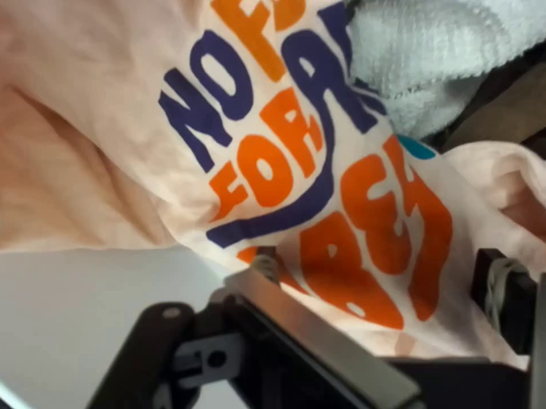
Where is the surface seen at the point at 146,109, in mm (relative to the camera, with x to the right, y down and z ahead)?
(-64, -48, 216)

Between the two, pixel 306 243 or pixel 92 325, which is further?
pixel 92 325

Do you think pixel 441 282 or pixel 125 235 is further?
pixel 125 235

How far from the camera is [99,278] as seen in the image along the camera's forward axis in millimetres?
236

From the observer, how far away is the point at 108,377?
0.087 metres

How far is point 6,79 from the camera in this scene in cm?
19.6

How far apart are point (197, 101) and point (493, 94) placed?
0.476 feet

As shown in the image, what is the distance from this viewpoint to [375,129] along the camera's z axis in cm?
16.4

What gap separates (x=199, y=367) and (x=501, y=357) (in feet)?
0.378

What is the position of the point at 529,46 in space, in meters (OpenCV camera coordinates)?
(0.091, -0.057, 0.144)

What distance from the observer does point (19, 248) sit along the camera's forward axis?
0.604 ft

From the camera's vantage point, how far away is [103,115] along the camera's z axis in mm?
220

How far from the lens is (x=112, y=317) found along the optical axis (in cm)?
23.1

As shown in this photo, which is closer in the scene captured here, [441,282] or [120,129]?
[441,282]

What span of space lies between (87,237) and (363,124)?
5.90 inches

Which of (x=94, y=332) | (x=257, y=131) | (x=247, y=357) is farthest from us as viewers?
(x=94, y=332)

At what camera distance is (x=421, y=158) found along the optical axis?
0.164 meters

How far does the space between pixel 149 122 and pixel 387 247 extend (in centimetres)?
13.6

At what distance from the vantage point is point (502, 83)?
199 millimetres

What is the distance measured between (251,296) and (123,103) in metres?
0.143

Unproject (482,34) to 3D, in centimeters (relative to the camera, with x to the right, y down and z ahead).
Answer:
(7.2, -5.8, 13.9)

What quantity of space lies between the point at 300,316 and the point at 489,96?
0.163 m

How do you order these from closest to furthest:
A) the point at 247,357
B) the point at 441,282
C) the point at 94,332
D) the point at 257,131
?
the point at 247,357 < the point at 441,282 < the point at 257,131 < the point at 94,332
